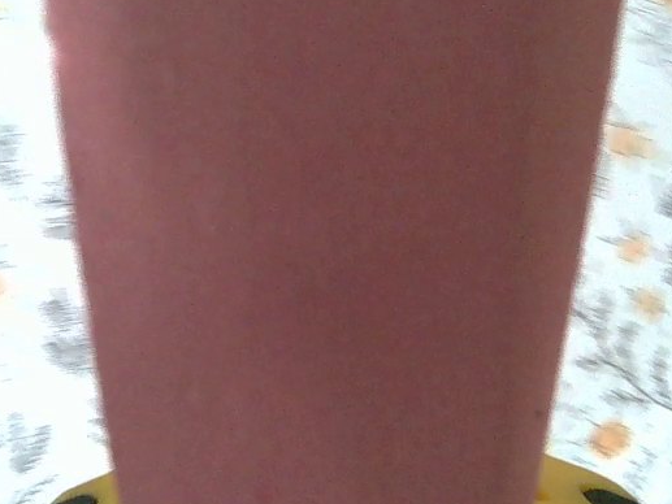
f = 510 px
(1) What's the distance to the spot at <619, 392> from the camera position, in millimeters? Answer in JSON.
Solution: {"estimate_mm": 238}
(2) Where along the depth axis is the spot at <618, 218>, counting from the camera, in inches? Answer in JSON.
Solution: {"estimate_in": 8.6}
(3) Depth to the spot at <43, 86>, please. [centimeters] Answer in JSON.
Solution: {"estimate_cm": 15.8}
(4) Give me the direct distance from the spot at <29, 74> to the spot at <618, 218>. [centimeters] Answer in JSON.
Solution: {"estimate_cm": 23.0}
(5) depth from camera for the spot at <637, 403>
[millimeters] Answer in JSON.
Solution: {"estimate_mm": 242}
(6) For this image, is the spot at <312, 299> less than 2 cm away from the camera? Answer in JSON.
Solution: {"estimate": false}
